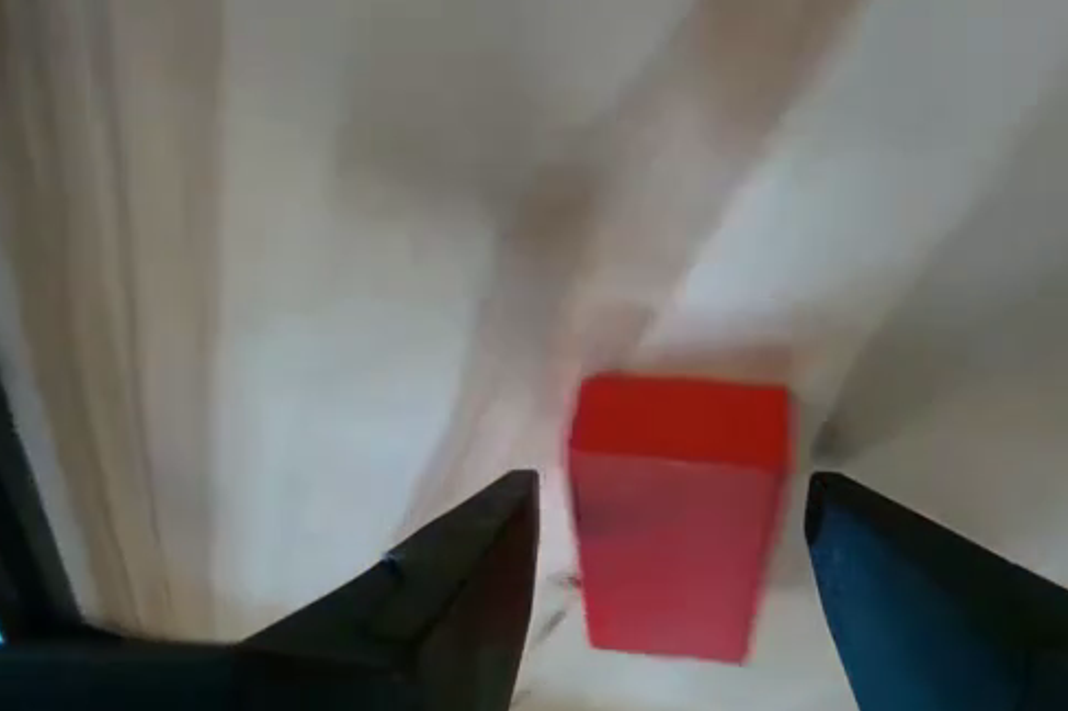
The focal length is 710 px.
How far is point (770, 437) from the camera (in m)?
0.096
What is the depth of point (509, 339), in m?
0.101
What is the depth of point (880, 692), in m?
0.083
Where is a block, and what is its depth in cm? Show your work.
Location: (669, 510)
Endpoints: (571, 506), (777, 526)
Size in the image = sqrt((777 - 571)^2 + (526 - 506)^2) = 207 px
Real size: about 3.0 cm
Depth = focal length * real size / size in the image = 710 * 3.0 / 207 = 10.3 cm
